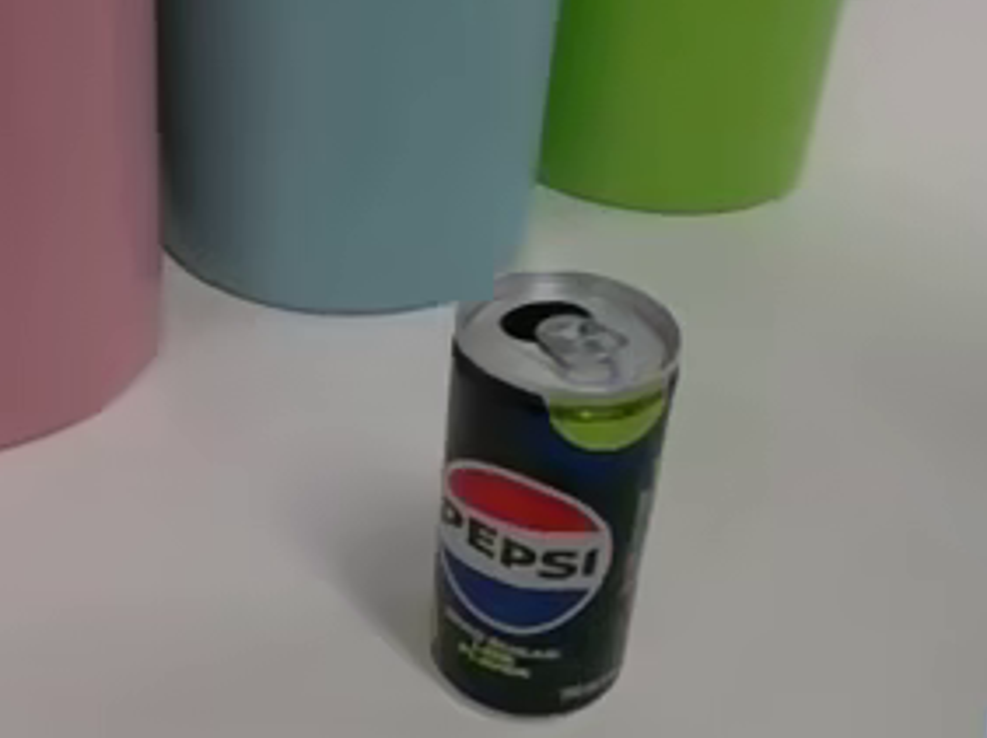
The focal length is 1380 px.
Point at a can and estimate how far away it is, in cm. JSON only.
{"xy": [554, 414], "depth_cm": 29.8}
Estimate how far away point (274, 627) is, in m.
0.371
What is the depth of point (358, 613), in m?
0.377
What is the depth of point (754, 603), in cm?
39.1
